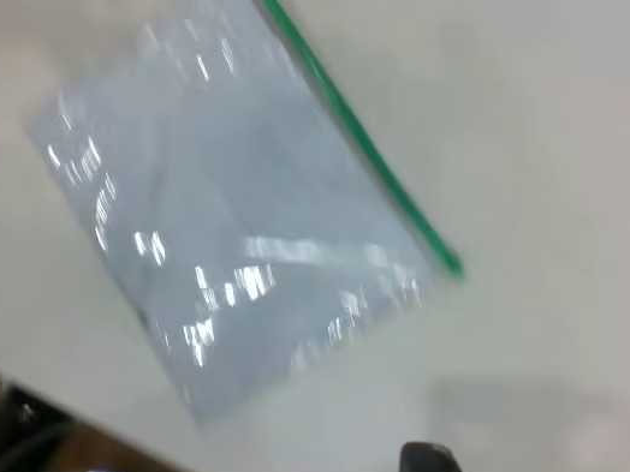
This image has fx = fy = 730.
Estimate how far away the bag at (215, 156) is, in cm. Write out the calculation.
True span ≈ 31.4 cm
Endpoints: (140, 32), (333, 349)
Apparent span = sqrt((333 - 140)^2 + (349 - 32)^2) = 371 px
Depth = focal length * true span / apparent span = 730 * 31.4 / 371 = 61.8 cm
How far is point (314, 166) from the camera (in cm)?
58.4
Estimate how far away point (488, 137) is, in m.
0.565
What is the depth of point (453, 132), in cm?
57.0
